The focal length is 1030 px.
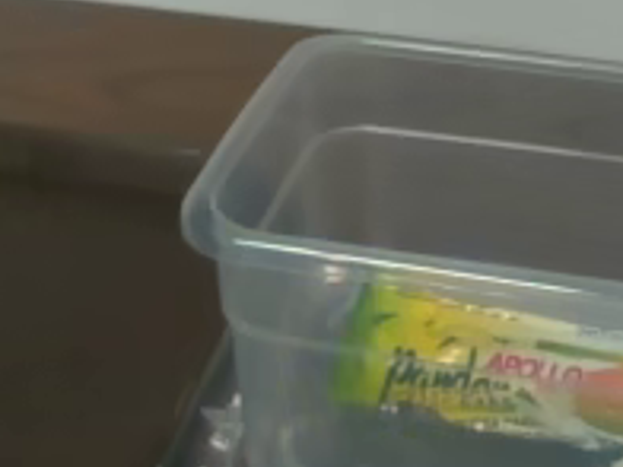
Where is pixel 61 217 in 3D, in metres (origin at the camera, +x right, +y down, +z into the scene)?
(-0.100, -0.007, 0.444)

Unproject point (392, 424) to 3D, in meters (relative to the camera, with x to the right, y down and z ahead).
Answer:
(0.023, 0.052, 0.284)

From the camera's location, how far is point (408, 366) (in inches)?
10.62

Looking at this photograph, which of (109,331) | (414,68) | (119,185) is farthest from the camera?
(119,185)

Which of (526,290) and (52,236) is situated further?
(52,236)

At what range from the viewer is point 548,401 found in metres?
0.265

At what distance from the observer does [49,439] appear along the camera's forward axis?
1.105 ft

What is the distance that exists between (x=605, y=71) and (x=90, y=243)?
8.45 inches

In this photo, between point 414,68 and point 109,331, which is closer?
point 414,68

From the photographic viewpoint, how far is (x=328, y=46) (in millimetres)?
344

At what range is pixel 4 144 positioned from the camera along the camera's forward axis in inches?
19.08

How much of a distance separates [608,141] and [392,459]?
0.133m

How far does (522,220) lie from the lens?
1.200 ft

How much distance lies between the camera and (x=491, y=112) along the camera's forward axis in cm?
34.7

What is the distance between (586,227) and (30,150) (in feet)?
0.834

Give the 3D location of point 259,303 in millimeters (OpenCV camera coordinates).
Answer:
(-12, 18, 268)

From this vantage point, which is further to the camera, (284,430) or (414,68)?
(414,68)

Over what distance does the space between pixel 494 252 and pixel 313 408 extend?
117mm

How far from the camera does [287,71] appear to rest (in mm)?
331

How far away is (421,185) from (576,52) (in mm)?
271

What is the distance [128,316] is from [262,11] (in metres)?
0.296

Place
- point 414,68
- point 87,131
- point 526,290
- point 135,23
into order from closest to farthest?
point 526,290 → point 414,68 → point 87,131 → point 135,23

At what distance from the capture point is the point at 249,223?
11.31 inches
